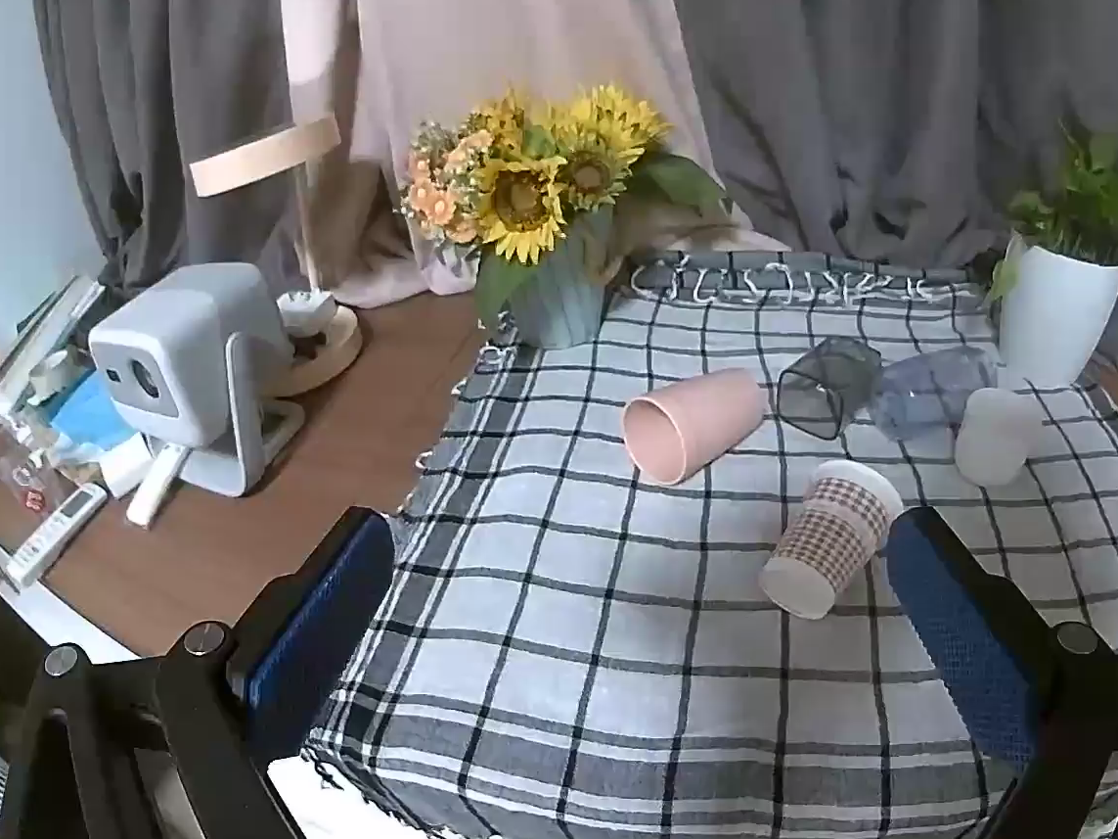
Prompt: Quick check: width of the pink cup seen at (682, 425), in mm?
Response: 67

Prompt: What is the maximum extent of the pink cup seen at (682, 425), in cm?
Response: 12.2

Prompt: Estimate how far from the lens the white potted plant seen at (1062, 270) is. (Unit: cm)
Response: 47.3

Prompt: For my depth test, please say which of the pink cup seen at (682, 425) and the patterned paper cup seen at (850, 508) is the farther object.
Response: pink cup

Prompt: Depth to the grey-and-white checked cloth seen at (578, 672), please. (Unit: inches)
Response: 12.9

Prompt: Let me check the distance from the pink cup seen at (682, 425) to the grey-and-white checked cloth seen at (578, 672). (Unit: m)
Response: 0.190

